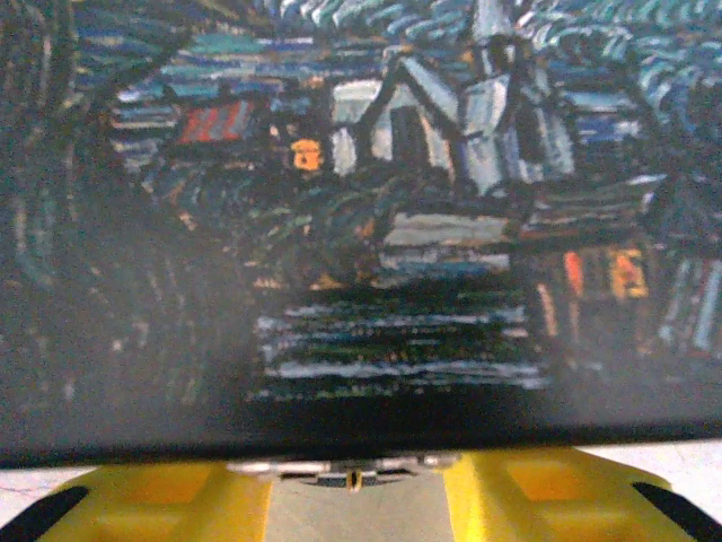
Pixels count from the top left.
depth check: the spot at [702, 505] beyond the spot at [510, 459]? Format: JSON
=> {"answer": true}
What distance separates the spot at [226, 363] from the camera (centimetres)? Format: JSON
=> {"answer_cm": 3.7}
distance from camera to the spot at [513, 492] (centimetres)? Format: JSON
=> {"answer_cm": 6.2}
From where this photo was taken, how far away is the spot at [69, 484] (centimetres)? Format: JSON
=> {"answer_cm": 6.4}
